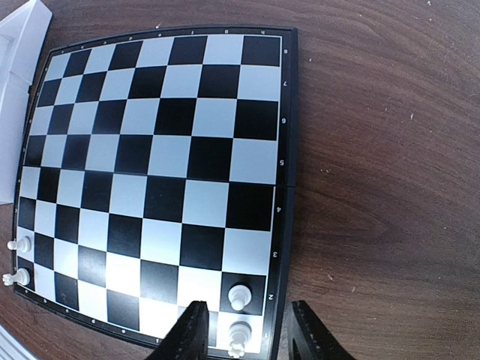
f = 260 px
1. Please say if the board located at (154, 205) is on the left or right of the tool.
Left
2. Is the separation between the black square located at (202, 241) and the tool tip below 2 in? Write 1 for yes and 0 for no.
0
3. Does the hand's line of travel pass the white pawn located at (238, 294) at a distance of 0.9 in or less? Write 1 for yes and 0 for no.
0
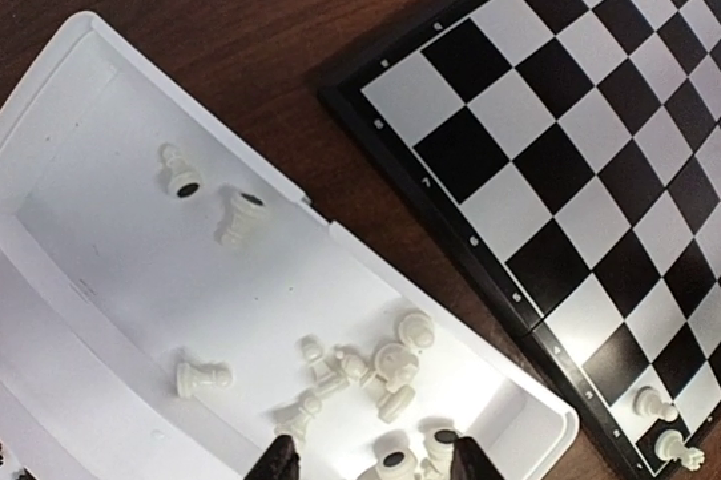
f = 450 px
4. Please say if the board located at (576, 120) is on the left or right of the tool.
Right
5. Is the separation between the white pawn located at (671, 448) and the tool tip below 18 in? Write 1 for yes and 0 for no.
1
